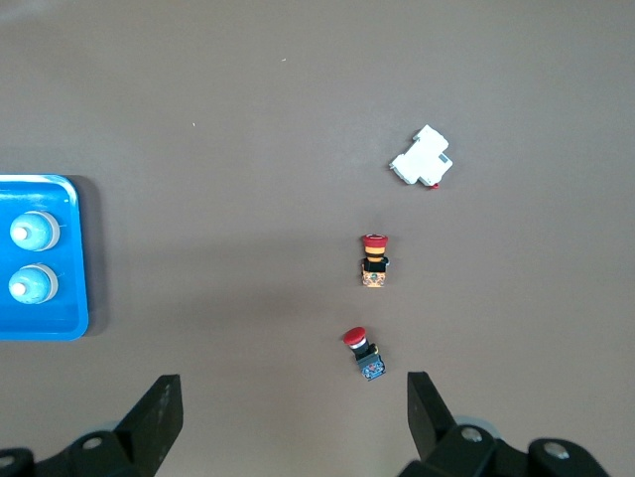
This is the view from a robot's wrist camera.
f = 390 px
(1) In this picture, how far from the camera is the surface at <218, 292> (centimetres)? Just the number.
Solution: 62.0
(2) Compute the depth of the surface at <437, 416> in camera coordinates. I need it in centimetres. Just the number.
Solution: 11.5
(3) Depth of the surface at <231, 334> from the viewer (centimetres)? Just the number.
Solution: 62.8
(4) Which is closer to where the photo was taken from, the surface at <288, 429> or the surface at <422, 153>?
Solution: surface at <422, 153>
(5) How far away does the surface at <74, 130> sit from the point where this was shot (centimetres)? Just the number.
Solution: 59.4
